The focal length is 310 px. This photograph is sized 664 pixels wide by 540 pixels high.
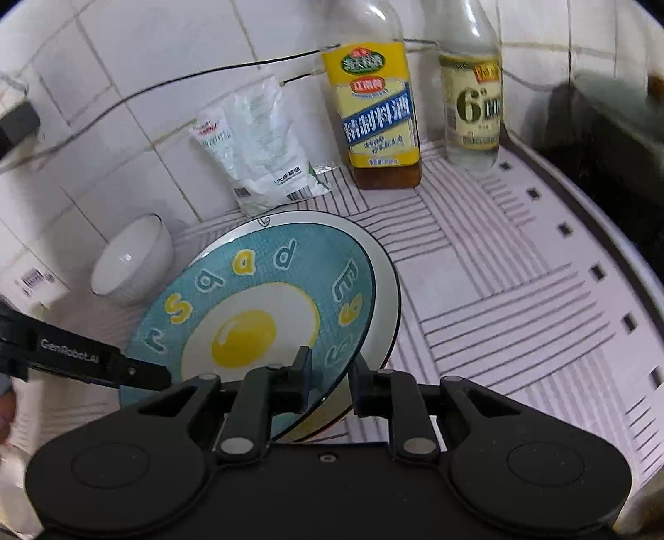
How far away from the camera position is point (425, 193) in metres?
0.30

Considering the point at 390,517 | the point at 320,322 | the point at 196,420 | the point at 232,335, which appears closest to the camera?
the point at 390,517

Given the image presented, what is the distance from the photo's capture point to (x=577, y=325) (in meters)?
0.18

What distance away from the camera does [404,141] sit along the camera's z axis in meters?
0.27

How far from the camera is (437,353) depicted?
20.8 cm

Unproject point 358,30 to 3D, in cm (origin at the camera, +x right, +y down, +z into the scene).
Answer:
(2.7, -22.1, 19.6)

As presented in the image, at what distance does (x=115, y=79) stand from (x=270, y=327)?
0.31m

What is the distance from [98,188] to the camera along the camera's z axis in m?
0.30

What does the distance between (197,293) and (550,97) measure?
21.46 inches

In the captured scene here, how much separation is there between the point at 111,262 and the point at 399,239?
342 mm

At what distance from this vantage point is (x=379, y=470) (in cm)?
5.1

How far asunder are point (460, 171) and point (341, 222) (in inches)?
7.88

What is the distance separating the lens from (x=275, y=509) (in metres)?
0.04

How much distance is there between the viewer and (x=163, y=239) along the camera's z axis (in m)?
0.29

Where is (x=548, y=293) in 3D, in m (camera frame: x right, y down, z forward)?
(0.181, 0.004, 0.205)

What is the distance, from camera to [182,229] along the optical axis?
385 millimetres

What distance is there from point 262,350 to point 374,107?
226mm

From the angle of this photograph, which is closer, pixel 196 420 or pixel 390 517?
pixel 390 517

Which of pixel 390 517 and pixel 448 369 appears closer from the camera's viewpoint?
pixel 390 517

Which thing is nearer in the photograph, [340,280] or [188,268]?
[340,280]

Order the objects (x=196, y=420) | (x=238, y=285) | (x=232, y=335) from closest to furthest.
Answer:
(x=196, y=420) < (x=232, y=335) < (x=238, y=285)

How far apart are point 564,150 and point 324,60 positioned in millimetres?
417

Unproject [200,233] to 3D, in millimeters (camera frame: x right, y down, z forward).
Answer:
(-161, -69, 367)
